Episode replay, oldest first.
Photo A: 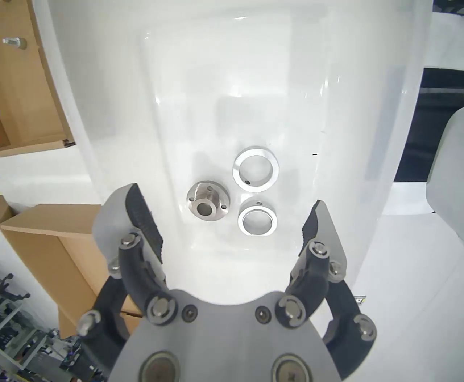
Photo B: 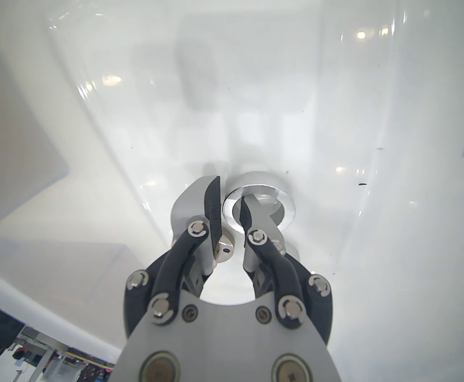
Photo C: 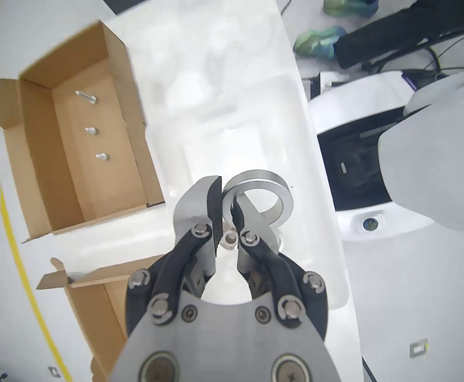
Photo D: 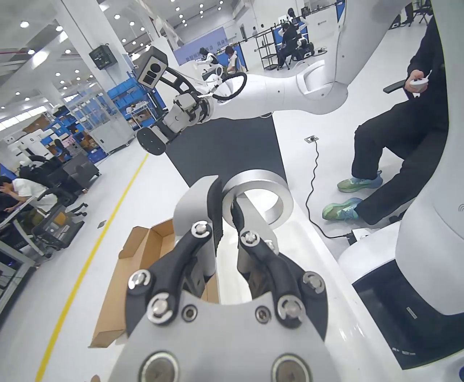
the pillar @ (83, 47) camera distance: 4.38 m
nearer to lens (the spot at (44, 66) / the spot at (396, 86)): the spot at (396, 86)
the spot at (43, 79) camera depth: 5.32 m
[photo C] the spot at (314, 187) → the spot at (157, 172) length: 0.28 m
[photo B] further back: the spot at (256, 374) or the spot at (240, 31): the spot at (240, 31)
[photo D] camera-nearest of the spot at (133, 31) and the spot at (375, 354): the spot at (375, 354)
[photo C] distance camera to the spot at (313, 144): 0.29 m
